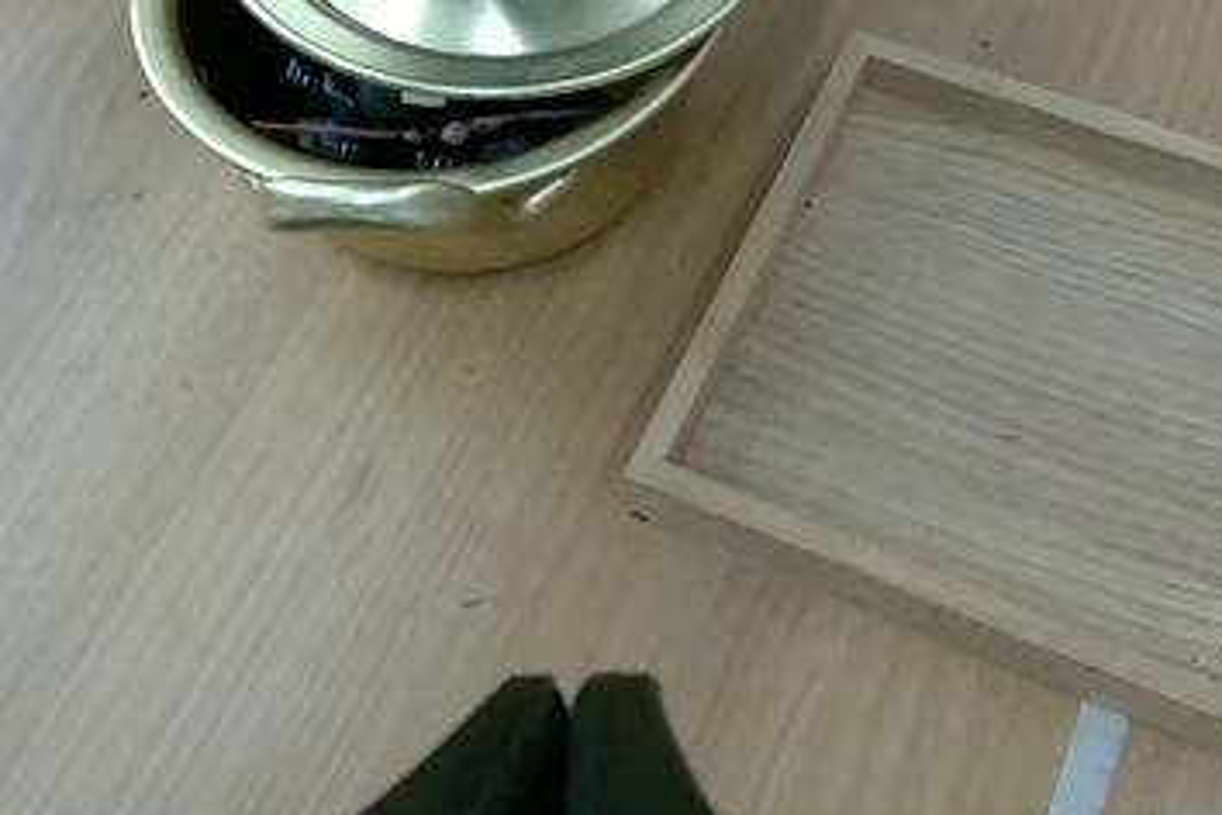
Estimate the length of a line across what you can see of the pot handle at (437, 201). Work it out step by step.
Physical size ≈ 7.5 cm
Endpoints: (267, 205), (561, 199)
Size in the image = √((561 − 267)² + (205 − 199)²) = 294 px
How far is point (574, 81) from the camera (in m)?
0.32
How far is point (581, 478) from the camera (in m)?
0.37
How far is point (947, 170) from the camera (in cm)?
39.9
